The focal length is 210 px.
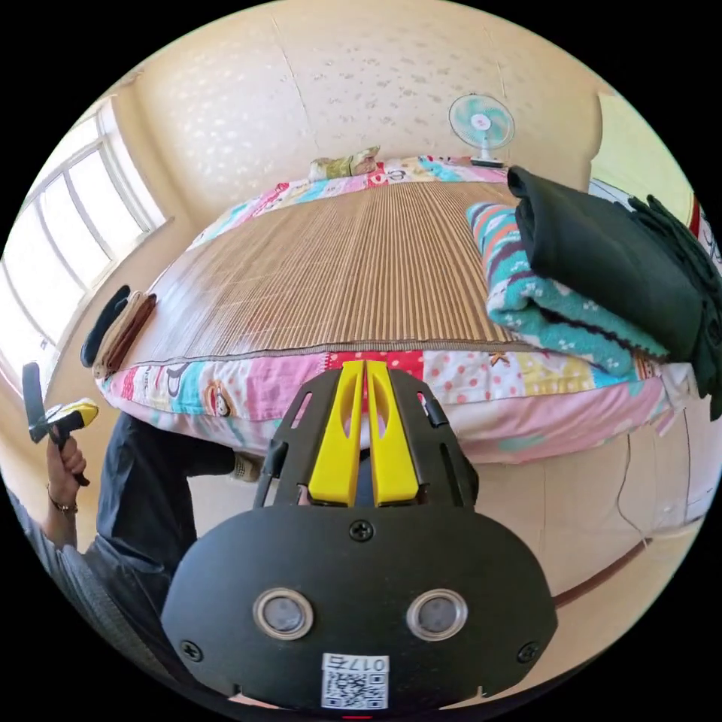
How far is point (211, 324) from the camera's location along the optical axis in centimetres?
43.9

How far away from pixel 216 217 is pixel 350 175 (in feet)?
4.631

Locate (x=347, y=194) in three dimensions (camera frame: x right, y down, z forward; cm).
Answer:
(-4.8, -76.9, 76.4)

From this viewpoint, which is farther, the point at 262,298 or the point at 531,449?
the point at 262,298

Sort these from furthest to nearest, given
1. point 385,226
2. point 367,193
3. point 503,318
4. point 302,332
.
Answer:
1. point 367,193
2. point 385,226
3. point 302,332
4. point 503,318

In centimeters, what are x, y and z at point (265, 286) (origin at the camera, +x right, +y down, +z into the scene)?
(-22.3, -19.1, 46.0)

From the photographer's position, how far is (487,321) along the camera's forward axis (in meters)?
0.282

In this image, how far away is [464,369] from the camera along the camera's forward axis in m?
0.252

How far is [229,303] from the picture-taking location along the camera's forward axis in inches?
18.37

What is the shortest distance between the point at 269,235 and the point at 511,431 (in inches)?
35.39

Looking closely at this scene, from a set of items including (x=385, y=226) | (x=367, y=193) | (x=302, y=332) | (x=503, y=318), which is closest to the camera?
(x=503, y=318)

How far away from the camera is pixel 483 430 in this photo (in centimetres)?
24.1

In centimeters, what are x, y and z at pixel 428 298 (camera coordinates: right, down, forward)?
(11.4, -11.1, 32.7)

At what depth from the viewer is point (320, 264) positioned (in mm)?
457

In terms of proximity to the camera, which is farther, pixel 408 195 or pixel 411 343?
pixel 408 195

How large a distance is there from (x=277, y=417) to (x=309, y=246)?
470 mm

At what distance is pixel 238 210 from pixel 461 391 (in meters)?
1.851

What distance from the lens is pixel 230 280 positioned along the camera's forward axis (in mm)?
537

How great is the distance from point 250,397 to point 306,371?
0.106 m

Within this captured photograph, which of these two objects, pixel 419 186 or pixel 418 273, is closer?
pixel 418 273

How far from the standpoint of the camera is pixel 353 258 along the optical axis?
44.0 centimetres

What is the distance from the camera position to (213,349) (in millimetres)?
389

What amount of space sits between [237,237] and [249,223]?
155 millimetres
